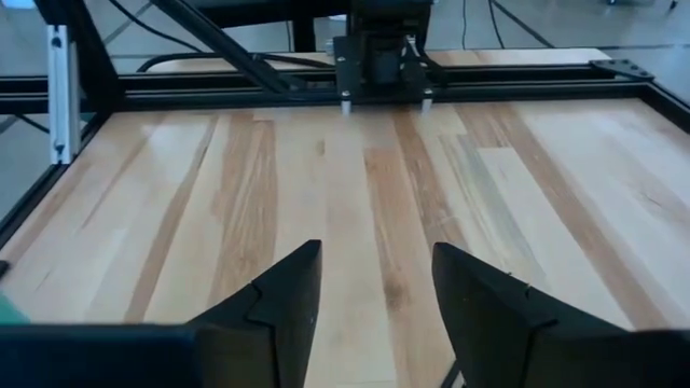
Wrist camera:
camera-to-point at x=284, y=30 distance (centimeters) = 70.0
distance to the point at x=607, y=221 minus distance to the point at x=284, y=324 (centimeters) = 25.6
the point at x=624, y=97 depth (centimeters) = 49.0
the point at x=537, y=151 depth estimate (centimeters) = 40.0
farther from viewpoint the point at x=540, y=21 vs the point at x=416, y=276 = point at x=540, y=21
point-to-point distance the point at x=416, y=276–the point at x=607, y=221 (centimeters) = 19.4
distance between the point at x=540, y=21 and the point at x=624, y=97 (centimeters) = 350.2
